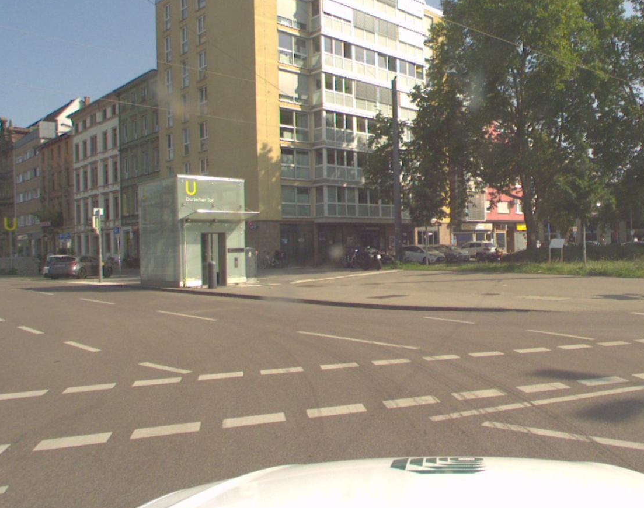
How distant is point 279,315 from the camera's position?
11.1 metres

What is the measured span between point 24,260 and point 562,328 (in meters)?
49.7

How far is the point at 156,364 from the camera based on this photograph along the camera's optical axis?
22.9ft

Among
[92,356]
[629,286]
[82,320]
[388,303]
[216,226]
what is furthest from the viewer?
[216,226]

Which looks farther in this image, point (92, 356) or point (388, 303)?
point (388, 303)

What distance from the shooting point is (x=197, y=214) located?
23.0 metres

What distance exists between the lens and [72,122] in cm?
6994

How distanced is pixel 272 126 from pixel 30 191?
5561cm

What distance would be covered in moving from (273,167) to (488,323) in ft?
107

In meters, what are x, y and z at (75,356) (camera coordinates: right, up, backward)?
(-2.92, -1.23, -7.71)

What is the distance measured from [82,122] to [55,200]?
12452 mm

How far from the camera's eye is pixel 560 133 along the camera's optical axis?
119 feet

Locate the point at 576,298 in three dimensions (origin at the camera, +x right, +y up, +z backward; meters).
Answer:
(6.07, -1.05, -12.62)

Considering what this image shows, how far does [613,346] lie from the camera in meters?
6.44

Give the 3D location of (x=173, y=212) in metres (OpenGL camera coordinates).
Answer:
(-5.36, 1.59, -22.88)

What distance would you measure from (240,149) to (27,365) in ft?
115

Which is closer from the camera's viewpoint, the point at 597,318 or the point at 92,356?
the point at 92,356

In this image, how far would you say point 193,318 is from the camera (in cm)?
1111

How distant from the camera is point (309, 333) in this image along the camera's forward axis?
28.2ft

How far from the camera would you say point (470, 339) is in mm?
7358

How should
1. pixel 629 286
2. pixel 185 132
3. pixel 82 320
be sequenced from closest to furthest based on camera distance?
pixel 82 320, pixel 629 286, pixel 185 132

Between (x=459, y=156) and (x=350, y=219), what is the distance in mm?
11513

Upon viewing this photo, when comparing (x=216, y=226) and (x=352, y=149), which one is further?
(x=352, y=149)
